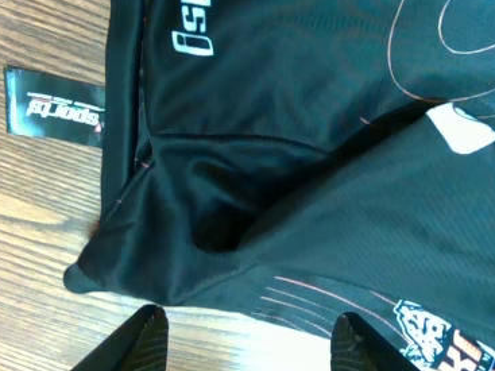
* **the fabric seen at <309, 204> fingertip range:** 8.7 centimeters.
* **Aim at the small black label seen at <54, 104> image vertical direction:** Up.
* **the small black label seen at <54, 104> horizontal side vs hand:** Left.
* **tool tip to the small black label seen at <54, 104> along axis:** 11.2 centimeters.
